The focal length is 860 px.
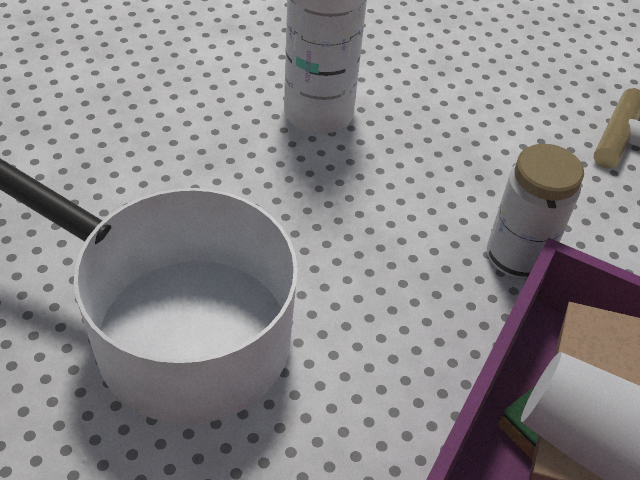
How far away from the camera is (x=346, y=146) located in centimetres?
89.4

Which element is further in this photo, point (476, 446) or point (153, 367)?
point (476, 446)

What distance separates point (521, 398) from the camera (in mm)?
680

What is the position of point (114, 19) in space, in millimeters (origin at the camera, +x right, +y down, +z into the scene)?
(-242, -260, 1011)

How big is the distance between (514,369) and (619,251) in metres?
0.184

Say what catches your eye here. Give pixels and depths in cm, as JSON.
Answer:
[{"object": "pot", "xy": [179, 296], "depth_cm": 75.4}]

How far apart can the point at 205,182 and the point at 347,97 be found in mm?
170

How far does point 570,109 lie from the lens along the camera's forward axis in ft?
3.124

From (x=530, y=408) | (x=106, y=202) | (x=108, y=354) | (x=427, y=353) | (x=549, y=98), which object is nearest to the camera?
(x=530, y=408)

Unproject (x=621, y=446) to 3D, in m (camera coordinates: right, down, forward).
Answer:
(0.195, 0.133, 0.555)

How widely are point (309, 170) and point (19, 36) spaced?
0.387 metres

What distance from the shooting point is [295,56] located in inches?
33.16

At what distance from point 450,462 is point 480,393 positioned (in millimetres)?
61

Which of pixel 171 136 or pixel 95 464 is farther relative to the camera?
pixel 171 136

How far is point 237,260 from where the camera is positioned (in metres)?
0.769

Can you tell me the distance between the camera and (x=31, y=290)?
0.755m

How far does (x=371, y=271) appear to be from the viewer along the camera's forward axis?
790mm

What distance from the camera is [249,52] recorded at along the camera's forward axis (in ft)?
3.232
